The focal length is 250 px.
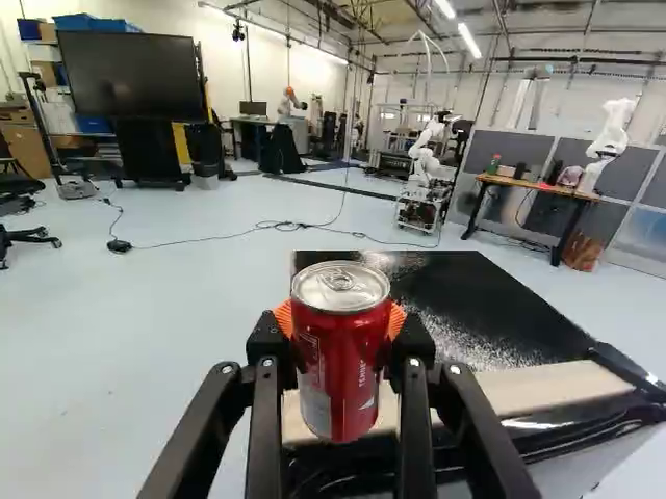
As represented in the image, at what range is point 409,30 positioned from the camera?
6883mm

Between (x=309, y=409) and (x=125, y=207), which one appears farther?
(x=125, y=207)

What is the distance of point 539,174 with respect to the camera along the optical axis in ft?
9.05

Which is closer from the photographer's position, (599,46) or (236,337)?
(236,337)

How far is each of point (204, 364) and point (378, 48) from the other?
952.4cm

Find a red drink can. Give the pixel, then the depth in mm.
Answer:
(338, 364), 139 mm

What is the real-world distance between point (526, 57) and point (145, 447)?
9.20 m

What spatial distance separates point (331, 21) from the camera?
685.4 cm

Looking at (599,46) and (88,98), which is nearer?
(88,98)

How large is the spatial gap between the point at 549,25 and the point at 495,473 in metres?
9.28

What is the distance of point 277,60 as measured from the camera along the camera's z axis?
20.962 feet

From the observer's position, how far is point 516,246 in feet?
9.58

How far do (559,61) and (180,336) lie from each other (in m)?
9.12

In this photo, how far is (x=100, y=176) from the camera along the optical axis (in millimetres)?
3976

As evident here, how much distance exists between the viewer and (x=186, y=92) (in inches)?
113.39

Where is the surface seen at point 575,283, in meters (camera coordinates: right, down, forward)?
(2.151, 0.198, 2.263)

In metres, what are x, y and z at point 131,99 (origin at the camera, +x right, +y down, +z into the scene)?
(-2.502, -1.935, 2.889)

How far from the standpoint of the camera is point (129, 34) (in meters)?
2.61
